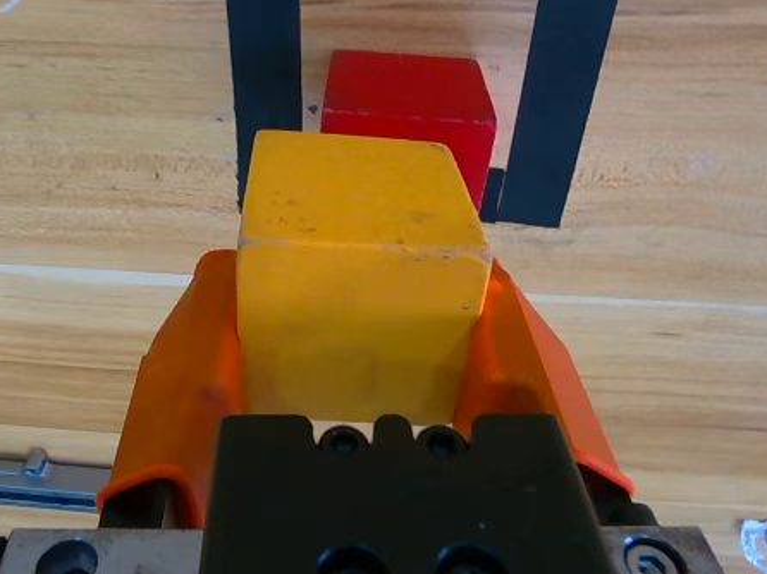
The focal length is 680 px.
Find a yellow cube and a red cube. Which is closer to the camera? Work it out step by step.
Yellow cube: at (363, 275), depth ≈ 11.6 cm
Red cube: at (410, 110), depth ≈ 15.6 cm
Depths: 11.6 < 15.6
Closer: yellow cube
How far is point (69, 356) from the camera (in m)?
0.27
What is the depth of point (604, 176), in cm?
20.1
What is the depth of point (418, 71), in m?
0.17
